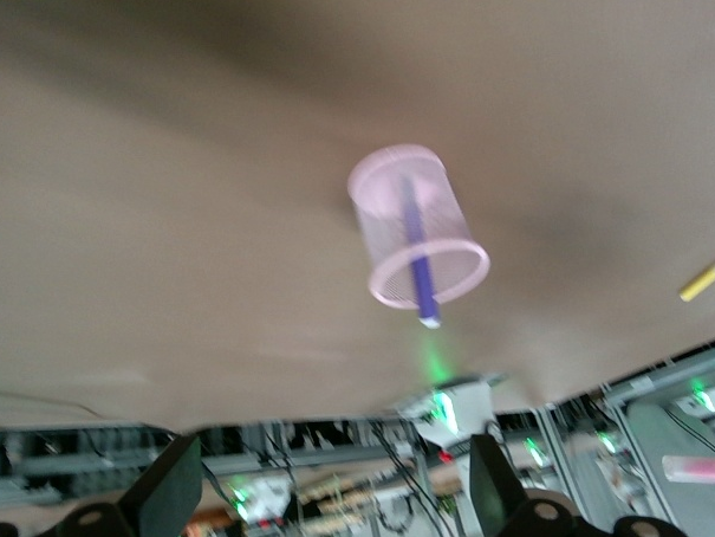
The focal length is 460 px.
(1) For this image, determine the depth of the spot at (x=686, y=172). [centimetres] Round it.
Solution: 47cm
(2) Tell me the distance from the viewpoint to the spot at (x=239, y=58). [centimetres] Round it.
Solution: 27cm
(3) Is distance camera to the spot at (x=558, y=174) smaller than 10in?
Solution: no
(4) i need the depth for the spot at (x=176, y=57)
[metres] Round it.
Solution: 0.26m
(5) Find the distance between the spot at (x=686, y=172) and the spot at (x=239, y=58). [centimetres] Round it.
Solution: 46cm
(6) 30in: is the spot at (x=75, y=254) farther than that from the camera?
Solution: no
